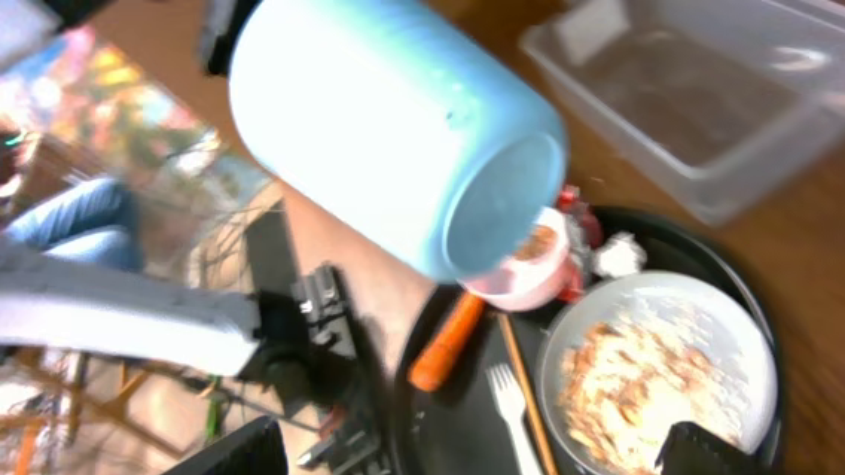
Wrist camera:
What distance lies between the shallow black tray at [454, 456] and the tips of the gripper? Around 15.9 inches, I'd say.
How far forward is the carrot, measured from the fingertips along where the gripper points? 13.4 inches forward.
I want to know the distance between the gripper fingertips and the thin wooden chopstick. 14.5 inches from the fingertips.
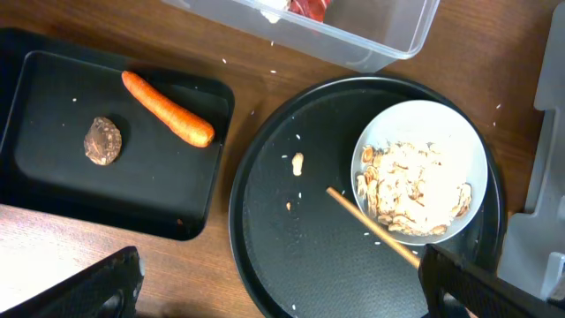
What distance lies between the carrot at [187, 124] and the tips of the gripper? Around 10.7 inches, I'd say.
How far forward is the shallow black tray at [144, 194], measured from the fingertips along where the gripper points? 8.9 inches forward.
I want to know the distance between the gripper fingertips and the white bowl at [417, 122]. 13.8 inches from the fingertips.
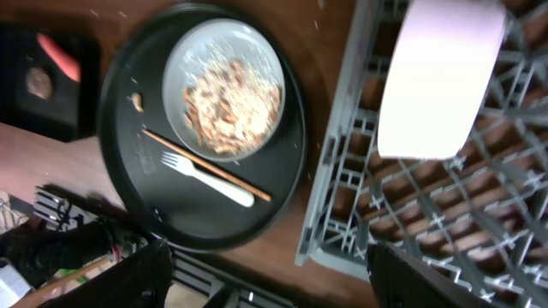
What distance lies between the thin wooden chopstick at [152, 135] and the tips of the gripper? Around 16.1 inches, I'd say.
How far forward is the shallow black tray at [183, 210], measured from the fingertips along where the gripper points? 11.7 inches forward.
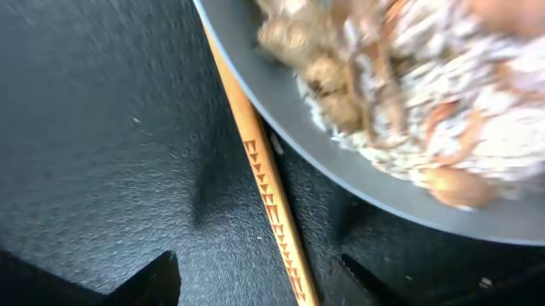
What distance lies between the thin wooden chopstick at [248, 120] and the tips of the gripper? Around 1.9 inches, I'd say.
